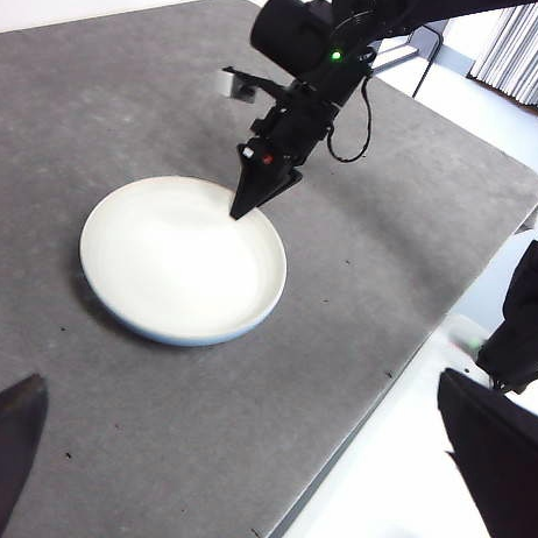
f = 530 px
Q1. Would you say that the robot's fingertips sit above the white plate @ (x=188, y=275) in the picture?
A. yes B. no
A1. B.

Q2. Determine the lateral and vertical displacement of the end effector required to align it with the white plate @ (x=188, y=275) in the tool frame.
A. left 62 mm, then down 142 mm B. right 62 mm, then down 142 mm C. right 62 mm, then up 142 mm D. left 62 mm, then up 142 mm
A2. A.

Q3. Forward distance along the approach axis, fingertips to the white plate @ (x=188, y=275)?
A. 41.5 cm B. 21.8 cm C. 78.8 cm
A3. A.

